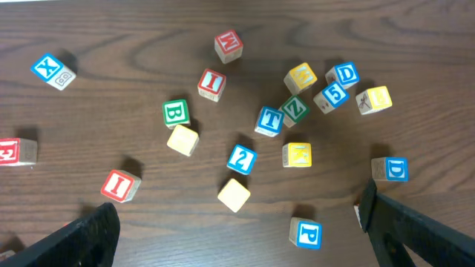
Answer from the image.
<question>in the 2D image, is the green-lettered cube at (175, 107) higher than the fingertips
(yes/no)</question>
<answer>Yes.</answer>
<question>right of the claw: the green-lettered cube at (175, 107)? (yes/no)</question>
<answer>no</answer>
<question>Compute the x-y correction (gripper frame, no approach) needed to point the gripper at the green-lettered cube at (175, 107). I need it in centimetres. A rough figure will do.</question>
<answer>The in-plane displacement from the gripper axis to the green-lettered cube at (175, 107) amounts to 8 cm left and 3 cm down.</answer>
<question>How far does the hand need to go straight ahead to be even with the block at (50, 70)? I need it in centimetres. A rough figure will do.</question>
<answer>The axial distance from the jaws to the block at (50, 70) is 24 cm.</answer>
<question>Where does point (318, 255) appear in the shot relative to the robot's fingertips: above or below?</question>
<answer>Point (318, 255) appears below the robot's fingertips in the shot.</answer>
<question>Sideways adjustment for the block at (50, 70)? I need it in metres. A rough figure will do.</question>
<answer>Relative to the jaws, the side-to-side position of the block at (50, 70) is 0.24 m left.</answer>
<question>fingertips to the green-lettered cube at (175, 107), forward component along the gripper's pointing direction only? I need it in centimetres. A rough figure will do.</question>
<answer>For the fingertips to be even with the green-lettered cube at (175, 107), the arm must advance 22 cm.</answer>
